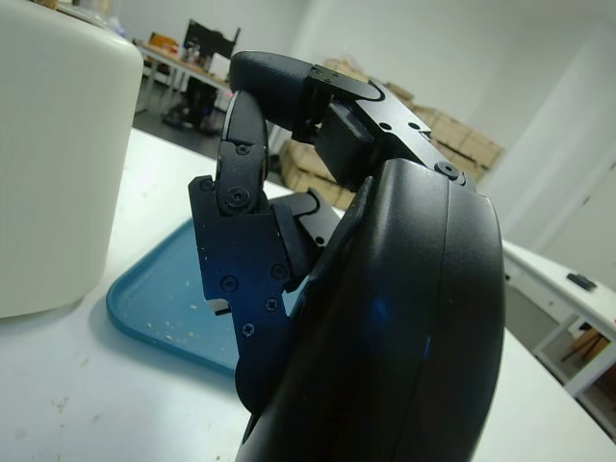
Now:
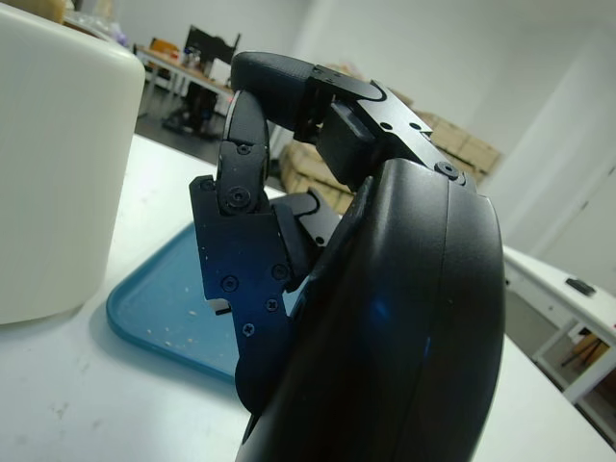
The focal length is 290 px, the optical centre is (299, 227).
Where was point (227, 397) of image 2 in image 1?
[229, 391]
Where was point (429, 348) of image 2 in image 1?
on the gripper
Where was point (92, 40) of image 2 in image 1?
[89, 27]
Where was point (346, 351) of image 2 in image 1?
on the gripper
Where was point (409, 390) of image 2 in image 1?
on the gripper
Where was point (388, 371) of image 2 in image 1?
on the gripper
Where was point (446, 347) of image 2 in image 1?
on the gripper
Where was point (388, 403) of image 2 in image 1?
on the gripper
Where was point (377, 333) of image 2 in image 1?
on the gripper
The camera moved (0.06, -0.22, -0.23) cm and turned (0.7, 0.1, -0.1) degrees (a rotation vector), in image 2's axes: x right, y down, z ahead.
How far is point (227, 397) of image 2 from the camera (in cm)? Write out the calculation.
Match in image 1: (229, 391)
Lens distortion: small
With the camera's turn undone = (229, 391) rotated by (-0.7, -0.1, 0.1) degrees = (228, 396)
Disparity in x = 228 - 227 = 1 px, too small to triangulate
Estimated depth ~ 18.8 cm
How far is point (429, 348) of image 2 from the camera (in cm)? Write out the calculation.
Match in image 1: it moves with the camera, so can't triangulate
Estimated depth ~ 5.6 cm
